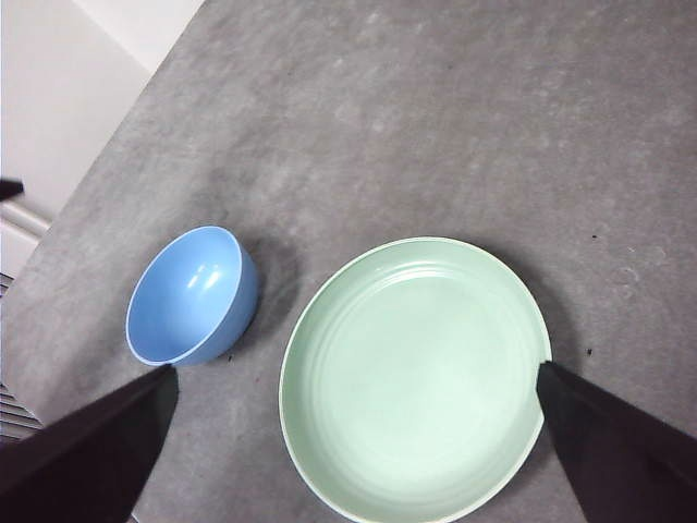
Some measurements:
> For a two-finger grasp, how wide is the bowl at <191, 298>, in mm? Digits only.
132
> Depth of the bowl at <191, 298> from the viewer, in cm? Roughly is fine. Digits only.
50
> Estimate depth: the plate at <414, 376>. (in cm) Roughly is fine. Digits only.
35
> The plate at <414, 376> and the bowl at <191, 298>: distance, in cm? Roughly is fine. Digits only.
26
